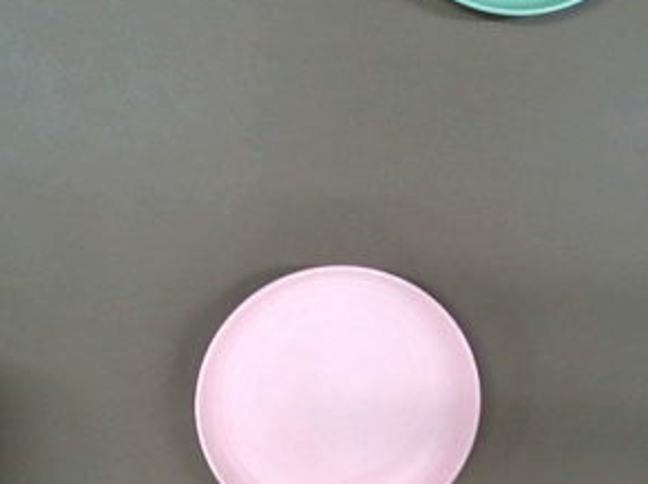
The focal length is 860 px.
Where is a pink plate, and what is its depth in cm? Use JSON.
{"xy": [337, 383], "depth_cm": 61.5}
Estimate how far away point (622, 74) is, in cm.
59.4
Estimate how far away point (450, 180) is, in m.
0.60
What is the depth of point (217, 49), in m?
0.57
